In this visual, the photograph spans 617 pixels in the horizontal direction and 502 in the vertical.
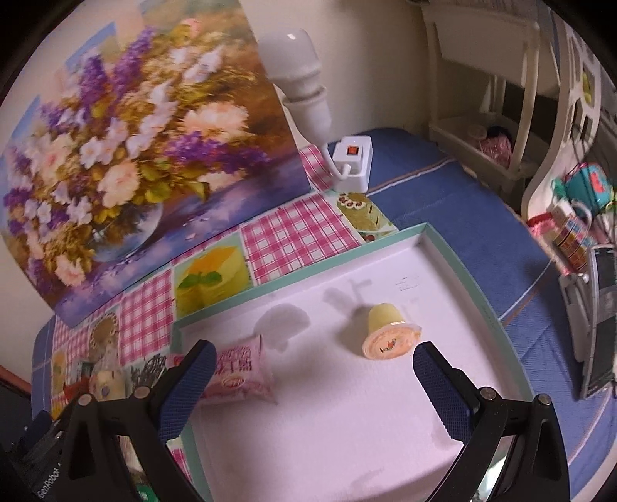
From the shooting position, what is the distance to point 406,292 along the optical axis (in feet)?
0.700

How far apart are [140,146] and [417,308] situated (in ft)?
1.200

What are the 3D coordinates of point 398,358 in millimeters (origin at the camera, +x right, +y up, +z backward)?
(73, -73, -183)

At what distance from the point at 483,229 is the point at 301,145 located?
0.317 metres

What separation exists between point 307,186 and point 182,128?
18.8 centimetres

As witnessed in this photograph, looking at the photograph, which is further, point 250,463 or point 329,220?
point 329,220

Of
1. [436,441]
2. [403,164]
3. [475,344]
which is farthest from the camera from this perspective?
[403,164]

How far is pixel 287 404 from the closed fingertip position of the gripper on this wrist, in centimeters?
9.6

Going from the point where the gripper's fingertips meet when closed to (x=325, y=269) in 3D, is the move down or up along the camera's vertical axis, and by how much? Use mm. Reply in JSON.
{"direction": "up", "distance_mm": 39}

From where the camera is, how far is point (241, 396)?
16.5 cm

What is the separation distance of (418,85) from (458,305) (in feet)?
1.421

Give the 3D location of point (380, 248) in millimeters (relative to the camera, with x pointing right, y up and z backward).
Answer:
(67, 23, -226)

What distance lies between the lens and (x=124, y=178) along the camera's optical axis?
0.220m

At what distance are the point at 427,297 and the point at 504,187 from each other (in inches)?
11.18

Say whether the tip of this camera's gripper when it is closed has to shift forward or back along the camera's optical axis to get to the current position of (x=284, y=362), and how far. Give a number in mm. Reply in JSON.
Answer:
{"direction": "forward", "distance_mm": 72}

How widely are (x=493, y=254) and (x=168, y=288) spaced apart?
41.6 cm

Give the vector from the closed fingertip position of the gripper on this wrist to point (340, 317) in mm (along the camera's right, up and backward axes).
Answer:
(25, -5, -86)

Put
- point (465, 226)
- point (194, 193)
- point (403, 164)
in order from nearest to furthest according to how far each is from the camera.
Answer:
point (465, 226)
point (194, 193)
point (403, 164)

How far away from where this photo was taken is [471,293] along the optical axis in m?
0.178

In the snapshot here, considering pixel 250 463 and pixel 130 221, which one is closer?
pixel 250 463

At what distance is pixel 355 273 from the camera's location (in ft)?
0.775

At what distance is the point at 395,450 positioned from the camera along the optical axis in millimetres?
141

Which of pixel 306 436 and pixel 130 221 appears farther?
pixel 130 221

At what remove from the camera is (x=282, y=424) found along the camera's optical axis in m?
0.171

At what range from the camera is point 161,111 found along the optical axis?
19.3 centimetres

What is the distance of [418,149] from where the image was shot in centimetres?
33.9

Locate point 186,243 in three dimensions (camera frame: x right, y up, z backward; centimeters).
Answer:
(-18.2, 4.2, -30.6)
